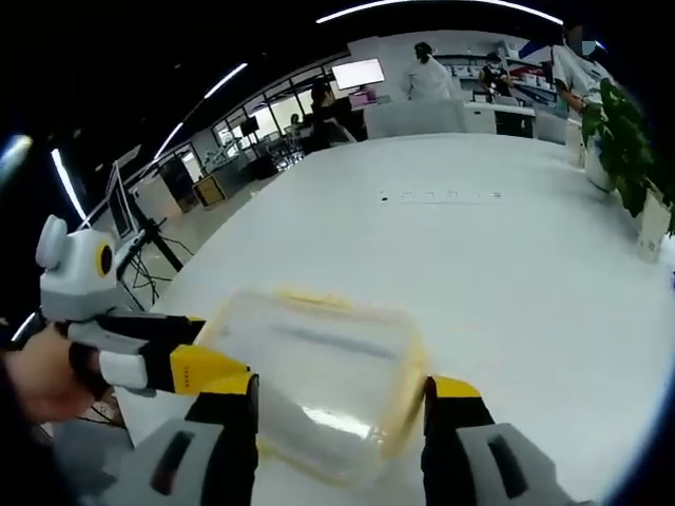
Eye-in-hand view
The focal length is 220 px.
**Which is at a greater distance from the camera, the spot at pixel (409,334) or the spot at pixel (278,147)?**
The spot at pixel (278,147).

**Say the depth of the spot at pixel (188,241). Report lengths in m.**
3.117 meters.

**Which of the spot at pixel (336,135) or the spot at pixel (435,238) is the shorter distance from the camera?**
The spot at pixel (435,238).

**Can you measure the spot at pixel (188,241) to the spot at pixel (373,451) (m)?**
3.997 meters.

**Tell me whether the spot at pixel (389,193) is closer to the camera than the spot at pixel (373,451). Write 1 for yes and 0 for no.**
0

